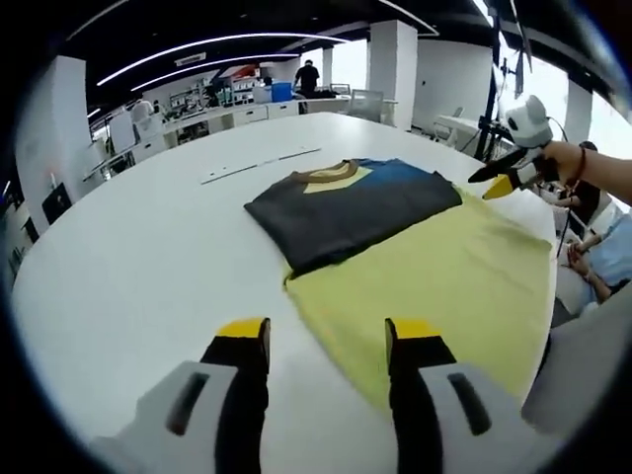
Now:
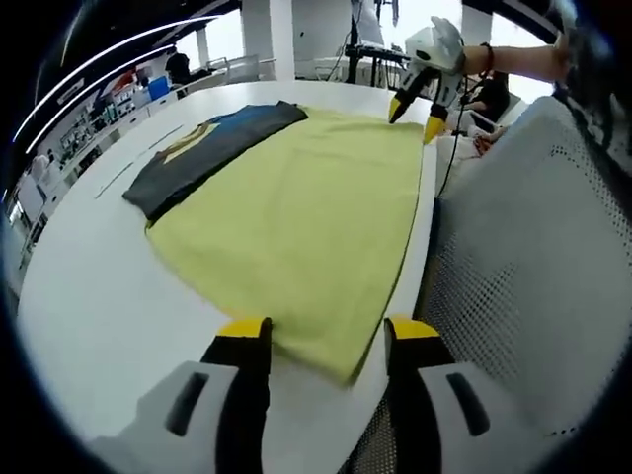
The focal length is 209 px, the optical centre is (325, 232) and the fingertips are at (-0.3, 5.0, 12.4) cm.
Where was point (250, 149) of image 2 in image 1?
[414, 226]
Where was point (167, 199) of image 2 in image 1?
[322, 256]
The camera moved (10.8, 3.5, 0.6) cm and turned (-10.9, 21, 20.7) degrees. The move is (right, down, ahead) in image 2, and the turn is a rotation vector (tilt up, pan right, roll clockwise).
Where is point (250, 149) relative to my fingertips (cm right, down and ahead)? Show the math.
In image 1: (414, 226)
Lens distortion: too large to triangulate
Estimated depth ≈ 26.0 cm
Right of the camera ≈ -10.4 cm
Down from the camera ≈ -11.4 cm
From the fingertips = (right, down, depth) - fingertips = (-10.4, -11.4, 26.0) - (-0.3, 5.0, 12.4) = (-10.1, -16.4, 13.6) cm
Between the fingers? no
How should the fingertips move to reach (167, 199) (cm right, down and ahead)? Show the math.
In image 1: (322, 256)
Lens distortion: too large to triangulate
Estimated depth ≈ 18.7 cm
Right of the camera ≈ -18.1 cm
Down from the camera ≈ -3.7 cm
From the fingertips = (right, down, depth) - fingertips = (-18.1, -3.7, 18.7) - (-0.3, 5.0, 12.4) = (-17.8, -8.7, 6.3) cm
Between the fingers? no
